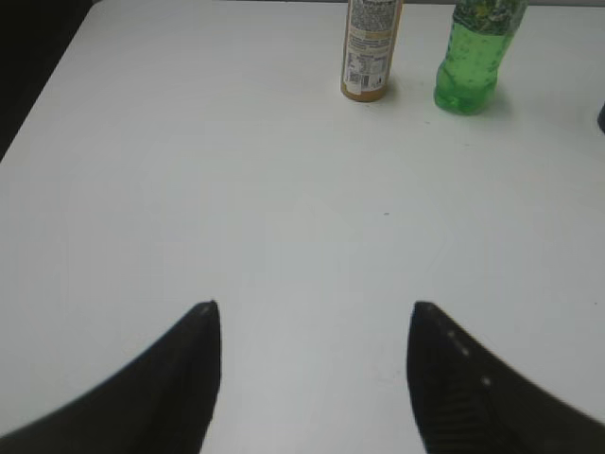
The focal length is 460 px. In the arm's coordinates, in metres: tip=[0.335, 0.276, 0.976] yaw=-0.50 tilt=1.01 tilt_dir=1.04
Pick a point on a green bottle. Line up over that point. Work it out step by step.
Green bottle: at (471, 58)
Spot straight below the gripper: below the picture
Gap right in the picture ≈ 0.163 m
Gap up in the picture ≈ 0.349 m
Picture right, in the arm's axes = (cos(yaw), sin(yaw)) = (cos(-0.50), sin(-0.50)) = (0.878, -0.479)
Picture up, in the arm's axes = (-sin(yaw), cos(yaw)) = (0.479, 0.878)
Move = gap right × picture right + gap up × picture up = 0.163 × (0.878, -0.479) + 0.349 × (0.479, 0.878) = (0.310, 0.228) m
Goal = tip + move = (0.335, 0.276) + (0.310, 0.228) = (0.645, 0.504) m
Length of the move = √(0.310² + 0.228²) = 0.385 m
Already lined up (within 0.02 m)? 0.385 ≥ 0.02, so no
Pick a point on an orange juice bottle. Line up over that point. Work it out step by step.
Orange juice bottle: at (369, 52)
Spot straight below the gripper: below the picture
Gap right in the picture ≈ 0.067 m
Gap up in the picture ≈ 0.366 m
Picture right, in the arm's axes = (cos(yaw), sin(yaw)) = (cos(-0.50), sin(-0.50)) = (0.878, -0.479)
Picture up, in the arm's axes = (-sin(yaw), cos(yaw)) = (0.479, 0.878)
Move = gap right × picture right + gap up × picture up = 0.067 × (0.878, -0.479) + 0.366 × (0.479, 0.878) = (0.234, 0.289) m
Goal = tip + move = (0.335, 0.276) + (0.234, 0.289) = (0.569, 0.565) m
Length of the move = √(0.234² + 0.289²) = 0.372 m
Already lined up (within 0.02 m)? 0.372 ≥ 0.02, so no
